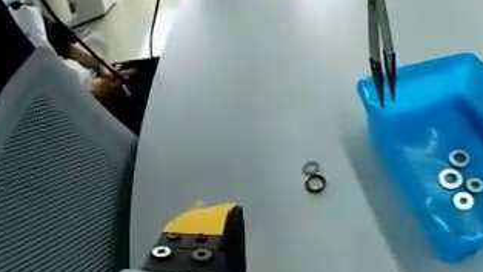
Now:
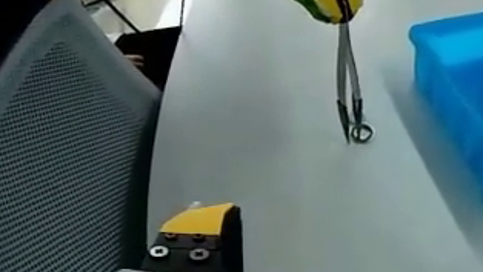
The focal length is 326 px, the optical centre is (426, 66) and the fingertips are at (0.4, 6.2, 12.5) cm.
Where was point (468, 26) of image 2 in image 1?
[419, 75]
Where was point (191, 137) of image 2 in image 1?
[168, 176]
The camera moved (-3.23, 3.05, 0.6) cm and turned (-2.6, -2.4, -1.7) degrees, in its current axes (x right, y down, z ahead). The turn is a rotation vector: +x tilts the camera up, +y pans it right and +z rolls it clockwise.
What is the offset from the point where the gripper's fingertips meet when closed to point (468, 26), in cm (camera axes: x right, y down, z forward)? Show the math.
In image 1: (419, 75)
Lens distortion: small
Without the rotation = (419, 75) rotated by (2.6, 2.4, 1.7) degrees = (433, 60)
Shift in x = 433 - 468 = -35 px
Pixels from centre = 433 - 426 = 7 px
Depth = (focal length · move right - pixels from centre · move ahead) / shift = (326 · (-3.23) - 7 · 0.6) / (-35) = (-1052.98 - 4.2) / (-35) = -1057.18 / (-35) = 30.2 cm
Right of the camera = (x - centre x) · depth / focal length = (468 - 426) · 30.2 / 326 = 3.9 cm
Down from the camera = (y - centre y) · depth / focal length = (26 - 66) · 30.2 / 326 = -3.7 cm
Offset = (right, down, depth) - fingertips = (3.9, -3.7, 30.2) - (0.4, 6.2, 12.5) = (3.5, -9.9, 17.7) cm
Is that point where the fingertips would close? no
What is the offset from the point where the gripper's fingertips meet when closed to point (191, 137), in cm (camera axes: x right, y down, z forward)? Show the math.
In image 1: (168, 176)
Lens distortion: too large to triangulate
Estimated depth ≈ 22.1 cm
Right of the camera ≈ -20.1 cm
Down from the camera ≈ 6.1 cm
Offset = (right, down, depth) - fingertips = (-20.1, 6.1, 22.1) - (0.4, 6.2, 12.5) = (-20.5, -0.1, 9.6) cm
Is that point where the fingertips would close? no
